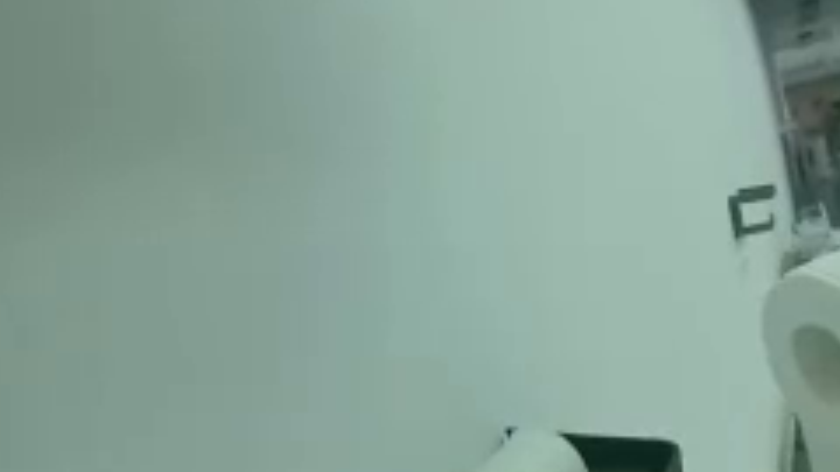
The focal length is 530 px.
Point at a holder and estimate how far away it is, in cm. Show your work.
Location: (628, 470)
Opposite edges: (587, 465), (682, 471)
Size in pixels = √((682 - 587)² + (471 - 465)²) = 95 px
Actual size ≈ 4.6 cm
Depth = focal length × actual size / size in pixels = 530 × 4.6 / 95 = 25.7 cm
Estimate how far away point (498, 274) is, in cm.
31.4
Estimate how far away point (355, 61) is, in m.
0.24
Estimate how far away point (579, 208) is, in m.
0.44
